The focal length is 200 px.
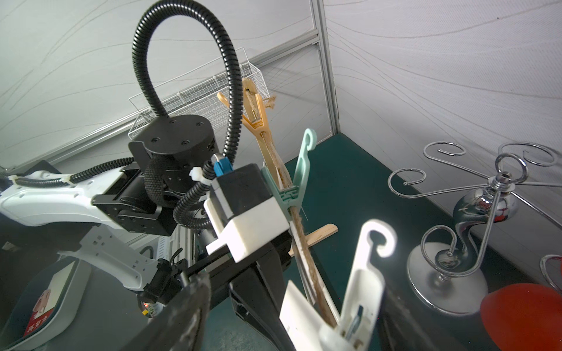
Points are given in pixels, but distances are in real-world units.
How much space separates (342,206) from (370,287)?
23.61 inches

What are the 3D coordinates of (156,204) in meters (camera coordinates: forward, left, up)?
(0.205, 0.137, -0.032)

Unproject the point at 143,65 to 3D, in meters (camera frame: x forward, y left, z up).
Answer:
(0.141, 0.103, 0.071)

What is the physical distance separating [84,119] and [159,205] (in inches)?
22.56

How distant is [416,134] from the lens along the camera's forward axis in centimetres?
51.9

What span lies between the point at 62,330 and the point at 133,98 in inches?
27.29

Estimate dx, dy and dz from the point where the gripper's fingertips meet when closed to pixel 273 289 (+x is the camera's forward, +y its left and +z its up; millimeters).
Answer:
(56, 11, -34)

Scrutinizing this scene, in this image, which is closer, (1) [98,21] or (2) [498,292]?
(2) [498,292]

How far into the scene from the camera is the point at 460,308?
1.310 ft

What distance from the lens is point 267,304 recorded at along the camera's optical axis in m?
0.15

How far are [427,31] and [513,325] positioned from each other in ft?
1.52

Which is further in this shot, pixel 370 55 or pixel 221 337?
pixel 370 55

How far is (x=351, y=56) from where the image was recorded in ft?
2.00

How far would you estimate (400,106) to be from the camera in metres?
0.52

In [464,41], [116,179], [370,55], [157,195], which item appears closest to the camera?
[157,195]

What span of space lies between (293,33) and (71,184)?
25.82 inches

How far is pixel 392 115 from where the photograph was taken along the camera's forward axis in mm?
564

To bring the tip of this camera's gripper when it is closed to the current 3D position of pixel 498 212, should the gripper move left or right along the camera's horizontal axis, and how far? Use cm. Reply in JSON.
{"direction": "right", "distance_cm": 27.8}

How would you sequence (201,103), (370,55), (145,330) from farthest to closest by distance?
(201,103), (370,55), (145,330)

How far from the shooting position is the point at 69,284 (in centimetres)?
64.8

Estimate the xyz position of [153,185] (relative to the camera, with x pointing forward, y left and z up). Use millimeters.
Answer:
(188, 128, -13)

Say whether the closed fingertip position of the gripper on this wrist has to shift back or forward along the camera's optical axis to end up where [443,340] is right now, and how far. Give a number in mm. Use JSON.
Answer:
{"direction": "back", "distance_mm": 36}

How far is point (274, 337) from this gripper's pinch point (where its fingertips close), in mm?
81

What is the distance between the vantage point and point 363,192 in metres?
0.67

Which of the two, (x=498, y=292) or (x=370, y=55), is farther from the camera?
(x=370, y=55)

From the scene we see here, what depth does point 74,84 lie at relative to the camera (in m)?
0.50

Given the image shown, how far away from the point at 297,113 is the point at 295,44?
0.731 ft
